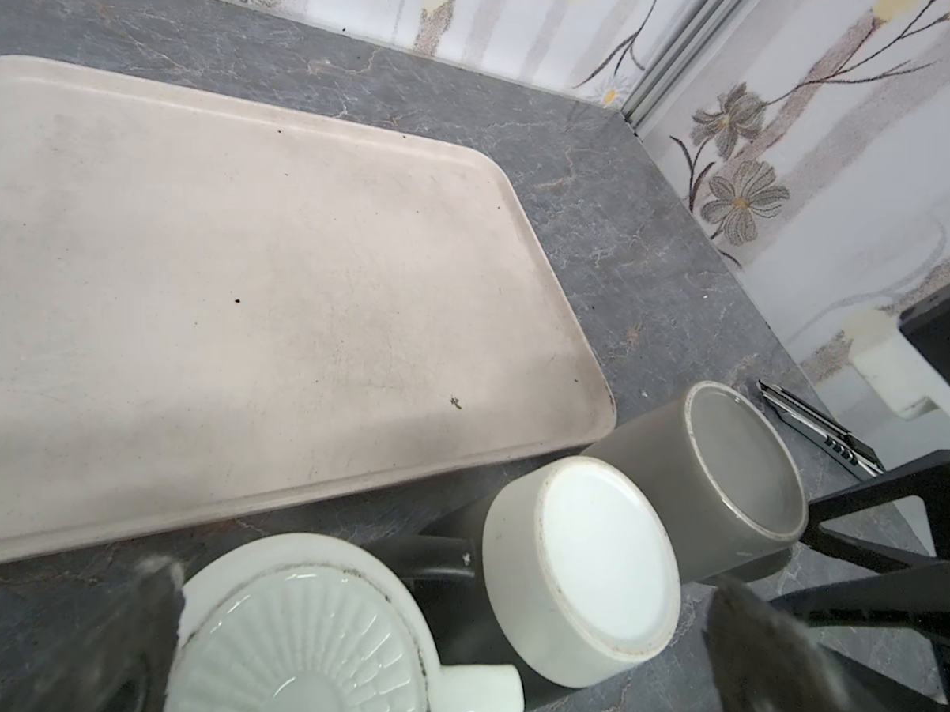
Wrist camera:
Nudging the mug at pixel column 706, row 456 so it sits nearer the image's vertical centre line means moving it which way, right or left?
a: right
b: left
b
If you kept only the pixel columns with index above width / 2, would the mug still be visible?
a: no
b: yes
b
